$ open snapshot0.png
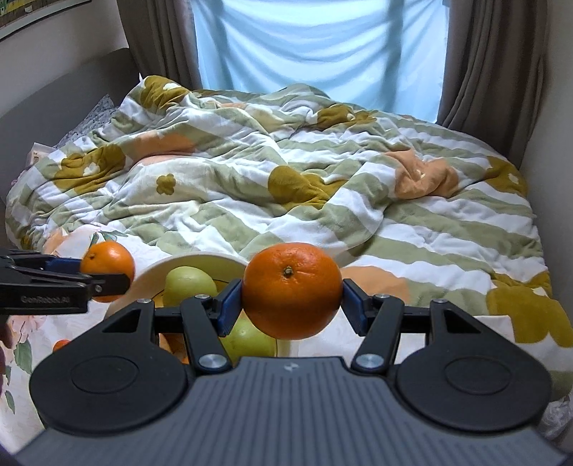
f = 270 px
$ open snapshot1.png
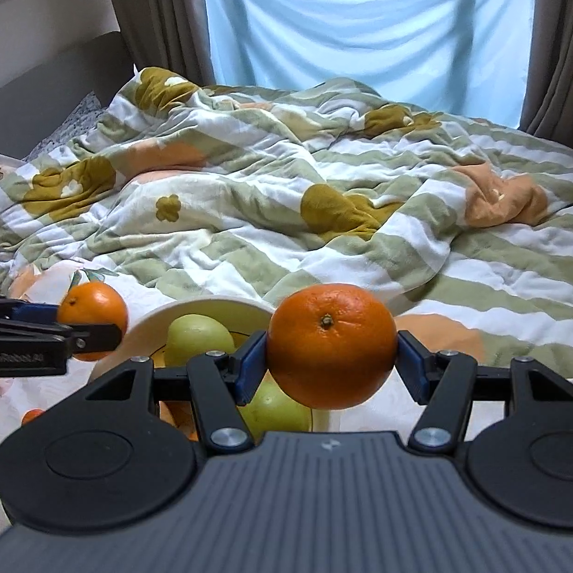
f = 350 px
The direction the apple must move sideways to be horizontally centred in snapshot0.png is right.
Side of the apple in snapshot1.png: left.
